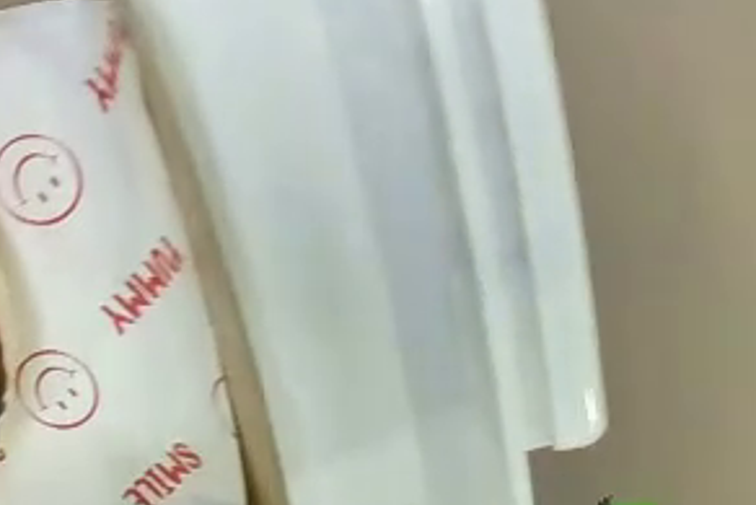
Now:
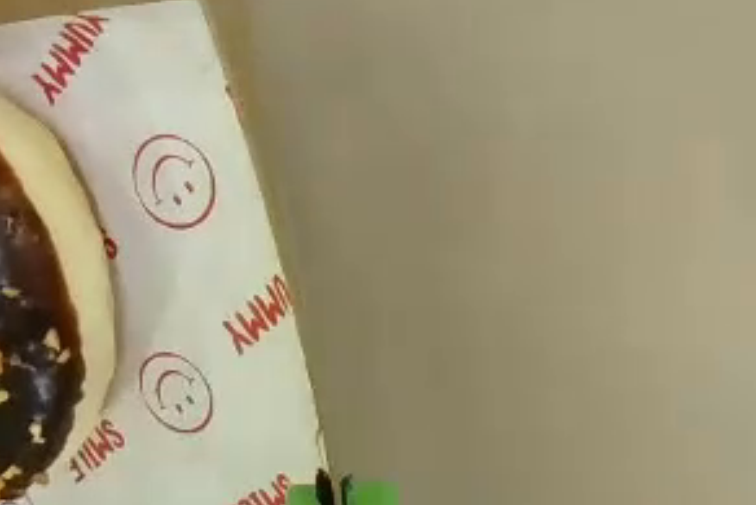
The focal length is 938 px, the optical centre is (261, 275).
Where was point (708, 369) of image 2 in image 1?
out of view
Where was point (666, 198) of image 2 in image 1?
out of view
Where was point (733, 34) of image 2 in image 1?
out of view
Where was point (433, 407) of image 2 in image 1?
out of view
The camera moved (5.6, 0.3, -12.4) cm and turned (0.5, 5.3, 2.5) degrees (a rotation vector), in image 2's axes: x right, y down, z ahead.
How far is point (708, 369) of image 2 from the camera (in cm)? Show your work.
Match in image 1: out of view, so can't triangulate
Depth by eye ≈ 33.8 cm
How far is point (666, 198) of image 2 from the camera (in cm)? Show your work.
Match in image 1: out of view, so can't triangulate
Depth by eye ≈ 31.2 cm
